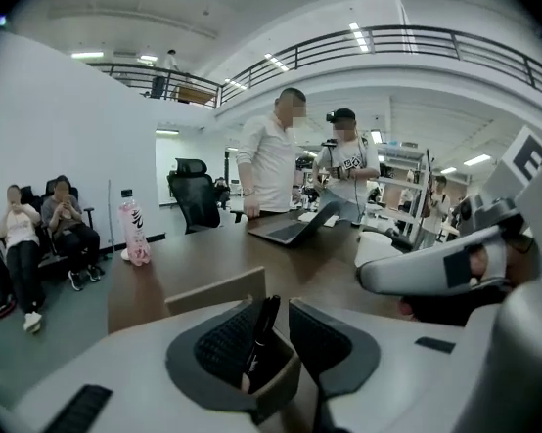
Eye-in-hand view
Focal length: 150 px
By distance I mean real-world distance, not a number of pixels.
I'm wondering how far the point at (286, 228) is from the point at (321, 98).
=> ~2.48 m.
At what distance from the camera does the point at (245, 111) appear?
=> ~2.86 m.
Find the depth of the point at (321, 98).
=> ~1.99 m.
